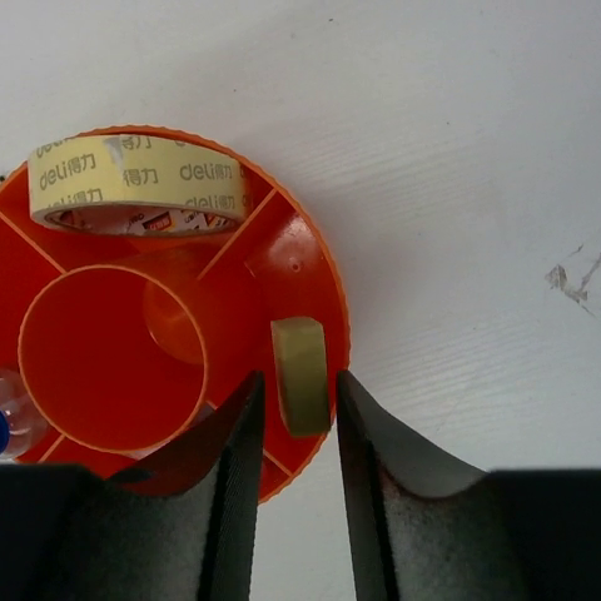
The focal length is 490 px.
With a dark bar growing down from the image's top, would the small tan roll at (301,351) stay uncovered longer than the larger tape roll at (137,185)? yes
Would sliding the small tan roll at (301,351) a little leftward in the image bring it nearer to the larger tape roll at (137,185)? yes
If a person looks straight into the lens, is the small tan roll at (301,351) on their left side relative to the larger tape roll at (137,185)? yes
